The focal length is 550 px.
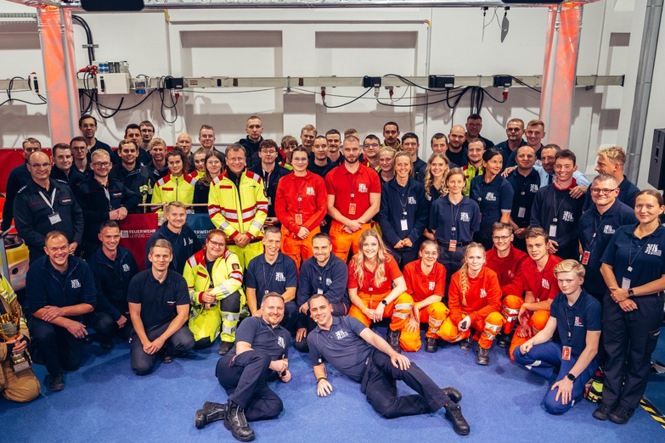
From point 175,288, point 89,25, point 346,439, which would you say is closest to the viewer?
point 346,439

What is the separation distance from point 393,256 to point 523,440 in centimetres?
236

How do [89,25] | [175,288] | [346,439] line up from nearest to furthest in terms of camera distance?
[346,439], [175,288], [89,25]

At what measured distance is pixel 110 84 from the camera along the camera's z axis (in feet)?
28.6

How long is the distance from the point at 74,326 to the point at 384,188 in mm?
3493

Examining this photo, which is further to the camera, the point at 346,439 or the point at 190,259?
the point at 190,259

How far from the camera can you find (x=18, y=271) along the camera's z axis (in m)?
5.89

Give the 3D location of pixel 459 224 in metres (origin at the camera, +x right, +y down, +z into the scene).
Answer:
(1.35, 0.04, 5.97)

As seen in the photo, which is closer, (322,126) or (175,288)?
(175,288)

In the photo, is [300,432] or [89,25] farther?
[89,25]

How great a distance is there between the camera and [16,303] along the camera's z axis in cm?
462

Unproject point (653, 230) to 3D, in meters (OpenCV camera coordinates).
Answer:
(2.53, 0.07, 4.52)

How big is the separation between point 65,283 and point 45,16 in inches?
150

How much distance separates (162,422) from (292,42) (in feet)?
22.6

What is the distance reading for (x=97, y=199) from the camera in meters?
6.05

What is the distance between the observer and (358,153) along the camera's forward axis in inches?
241

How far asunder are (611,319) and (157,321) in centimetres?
405

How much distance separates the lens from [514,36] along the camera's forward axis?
9703mm

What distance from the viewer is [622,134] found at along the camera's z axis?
331 inches

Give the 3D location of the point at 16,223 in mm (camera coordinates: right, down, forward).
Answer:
(-3208, 22, 5449)

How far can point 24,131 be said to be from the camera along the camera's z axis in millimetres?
9494

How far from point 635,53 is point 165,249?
6.93 m

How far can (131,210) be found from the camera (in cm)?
626
